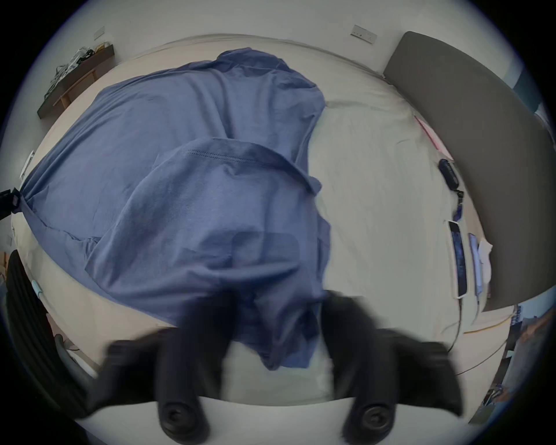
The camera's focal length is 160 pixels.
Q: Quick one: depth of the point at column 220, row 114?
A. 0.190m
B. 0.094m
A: A
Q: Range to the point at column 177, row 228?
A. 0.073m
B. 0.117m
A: B
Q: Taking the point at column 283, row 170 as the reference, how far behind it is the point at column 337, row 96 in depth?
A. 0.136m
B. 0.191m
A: A
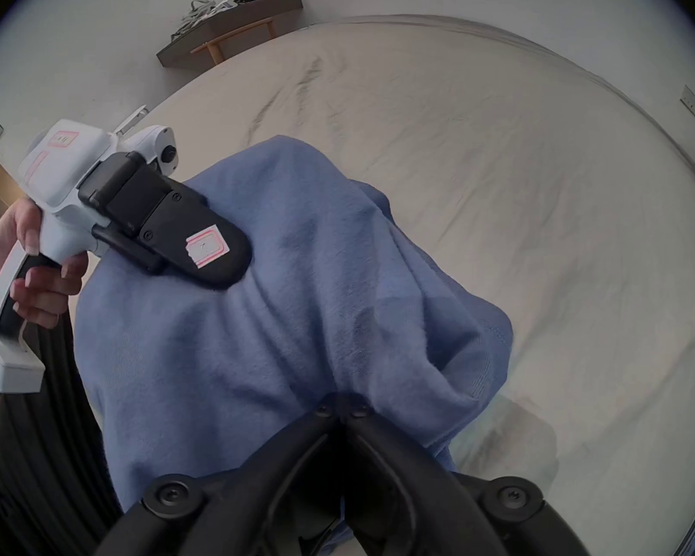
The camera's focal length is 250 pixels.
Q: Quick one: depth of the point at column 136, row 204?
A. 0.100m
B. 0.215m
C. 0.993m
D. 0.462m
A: A
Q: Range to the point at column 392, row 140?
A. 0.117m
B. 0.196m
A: B
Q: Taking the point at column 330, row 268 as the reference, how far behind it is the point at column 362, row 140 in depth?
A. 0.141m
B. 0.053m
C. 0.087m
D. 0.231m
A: C
